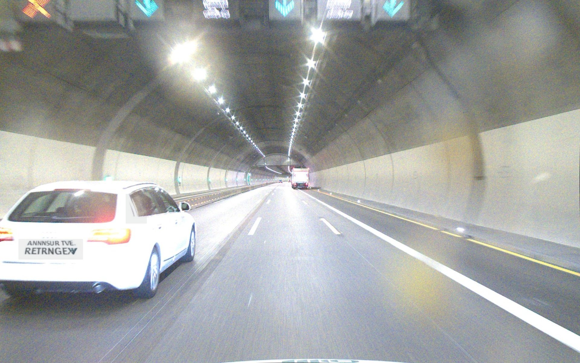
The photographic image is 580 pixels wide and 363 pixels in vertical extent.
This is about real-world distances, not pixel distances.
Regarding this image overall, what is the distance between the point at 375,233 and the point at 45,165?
14298 millimetres

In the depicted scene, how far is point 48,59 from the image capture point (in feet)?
55.1

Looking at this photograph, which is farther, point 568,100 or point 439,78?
point 439,78

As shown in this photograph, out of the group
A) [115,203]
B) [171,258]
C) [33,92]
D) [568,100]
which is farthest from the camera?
[33,92]

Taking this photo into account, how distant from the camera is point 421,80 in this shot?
18571 millimetres

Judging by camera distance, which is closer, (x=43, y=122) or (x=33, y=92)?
(x=33, y=92)

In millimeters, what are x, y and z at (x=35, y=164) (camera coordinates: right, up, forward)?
(-10449, 528, 19692)

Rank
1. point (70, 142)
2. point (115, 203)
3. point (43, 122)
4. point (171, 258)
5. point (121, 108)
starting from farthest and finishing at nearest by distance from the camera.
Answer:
point (121, 108) → point (70, 142) → point (43, 122) → point (171, 258) → point (115, 203)

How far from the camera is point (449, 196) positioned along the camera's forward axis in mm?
19715

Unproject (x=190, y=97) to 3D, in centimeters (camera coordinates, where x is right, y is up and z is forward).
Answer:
(-708, 527, 3313)

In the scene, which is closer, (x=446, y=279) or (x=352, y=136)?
(x=446, y=279)

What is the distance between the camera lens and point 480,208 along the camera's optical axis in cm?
1658

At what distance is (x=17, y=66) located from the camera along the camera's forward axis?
15.7m

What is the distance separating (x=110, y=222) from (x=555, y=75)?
10620 mm

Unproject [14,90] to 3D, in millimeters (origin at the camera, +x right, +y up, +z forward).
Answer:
(-9407, 2823, 16384)

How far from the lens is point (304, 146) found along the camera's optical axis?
78651 mm

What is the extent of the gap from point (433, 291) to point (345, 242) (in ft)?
18.4

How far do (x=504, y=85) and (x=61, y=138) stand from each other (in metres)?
17.8

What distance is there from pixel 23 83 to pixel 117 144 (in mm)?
11990

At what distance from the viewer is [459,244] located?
1230 cm

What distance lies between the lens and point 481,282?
302 inches

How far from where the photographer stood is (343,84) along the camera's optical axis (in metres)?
27.5

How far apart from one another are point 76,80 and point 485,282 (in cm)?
1734
